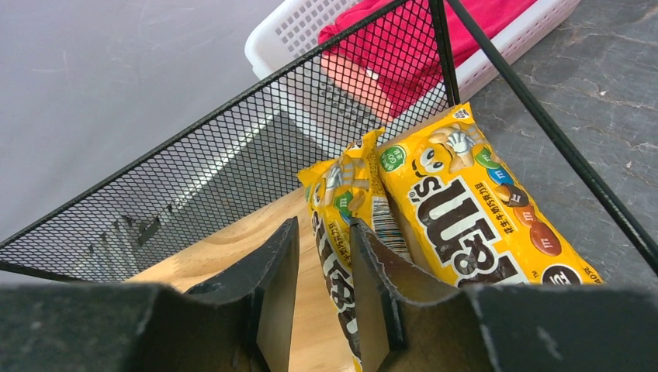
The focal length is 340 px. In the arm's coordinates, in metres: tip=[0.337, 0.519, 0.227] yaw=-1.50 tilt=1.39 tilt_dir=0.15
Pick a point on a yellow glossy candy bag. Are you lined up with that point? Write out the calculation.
Yellow glossy candy bag: pixel (490, 240)
Going straight down, the gripper lands at: (329, 229)
Error right in the image: about 0.066 m
Error up in the image: about -0.010 m
Image right, in the arm's axes = (cos(yaw), sin(yaw)) = (cos(-1.50), sin(-1.50)) = (0.071, -0.997)
Image up, in the arm's axes = (-sin(yaw), cos(yaw)) = (0.997, 0.071)
Move = error right * image right + error up * image up = 0.066 * (0.071, -0.997) + (-0.010) * (0.997, 0.071) = (-0.005, -0.067) m
New position = tip + move = (0.337, 0.519) + (-0.005, -0.067) = (0.332, 0.452) m
Distance to move = sqrt((-0.005)^2 + (-0.067)^2) = 0.067 m
Lined up (within 0.02 m)? 0.067 >= 0.02, so no
